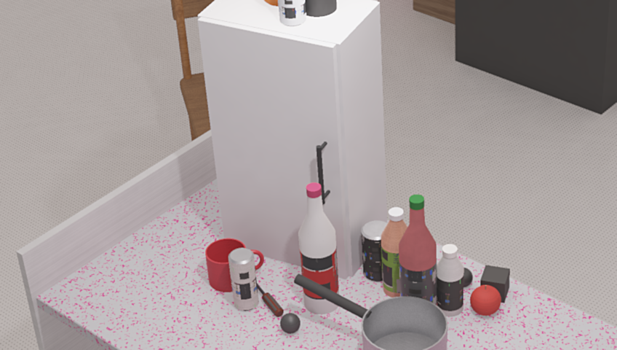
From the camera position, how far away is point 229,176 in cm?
296.6

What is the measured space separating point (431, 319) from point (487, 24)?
8.172ft

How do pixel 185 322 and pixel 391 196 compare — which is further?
pixel 391 196

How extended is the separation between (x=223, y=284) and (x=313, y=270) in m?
0.238

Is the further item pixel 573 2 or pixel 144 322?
pixel 573 2

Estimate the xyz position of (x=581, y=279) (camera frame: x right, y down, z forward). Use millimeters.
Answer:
(830, 317, 4176)

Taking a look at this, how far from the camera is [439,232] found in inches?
173.56

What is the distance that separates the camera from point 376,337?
2.796 m

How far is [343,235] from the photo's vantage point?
2.902 m

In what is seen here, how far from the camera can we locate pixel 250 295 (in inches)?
113.48

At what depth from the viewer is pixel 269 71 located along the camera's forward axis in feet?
9.021

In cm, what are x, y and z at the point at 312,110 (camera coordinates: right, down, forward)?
(0.8, -12.9, 275.3)

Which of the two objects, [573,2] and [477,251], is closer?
[477,251]

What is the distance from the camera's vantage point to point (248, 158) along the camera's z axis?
9.548 ft

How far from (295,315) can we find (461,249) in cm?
158.7

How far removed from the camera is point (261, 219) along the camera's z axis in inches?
117.83

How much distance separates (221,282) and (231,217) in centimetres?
16.2
